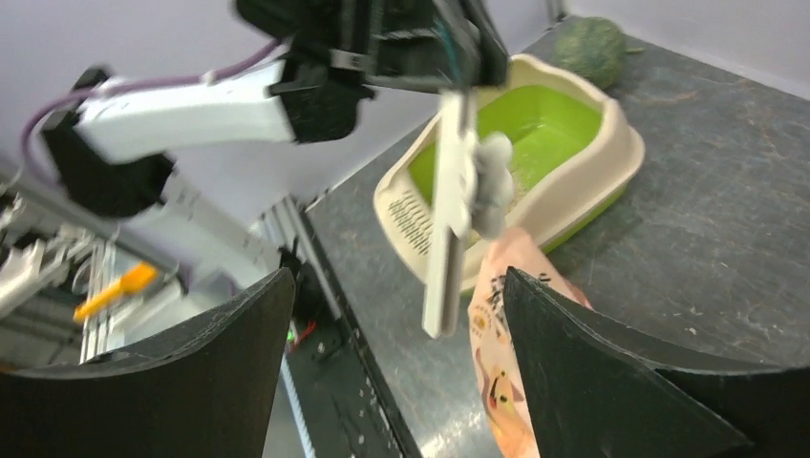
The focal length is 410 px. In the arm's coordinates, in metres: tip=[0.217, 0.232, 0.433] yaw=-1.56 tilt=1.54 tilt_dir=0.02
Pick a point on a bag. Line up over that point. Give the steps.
Bag: pixel (513, 252)
Spot straight below the gripper: (447, 336)
Offset right in the image ≈ 0.021 m
Offset up in the image ≈ 0.162 m
Image right, in the arm's axes = (cos(yaw), sin(yaw)) = (cos(-1.56), sin(-1.56)) = (0.011, -1.000)
Image up, in the arm's axes = (-sin(yaw), cos(yaw)) = (1.000, 0.011)
Move = offset right × image right + offset up × image up = 0.021 × (0.011, -1.000) + 0.162 × (1.000, 0.011) = (0.162, -0.019) m
Target = tip + move = (0.217, 0.232) + (0.162, -0.019) = (0.379, 0.213) m
Distance to move = √(0.162² + (-0.019)²) = 0.163 m
Lined up before the move (within 0.02 m)? 0.163 ≥ 0.02, so no
